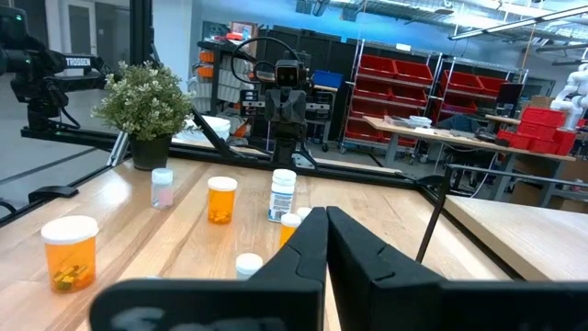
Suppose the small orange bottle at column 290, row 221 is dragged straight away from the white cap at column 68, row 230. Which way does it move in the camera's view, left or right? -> right
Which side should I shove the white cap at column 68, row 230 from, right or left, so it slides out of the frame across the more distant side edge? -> left
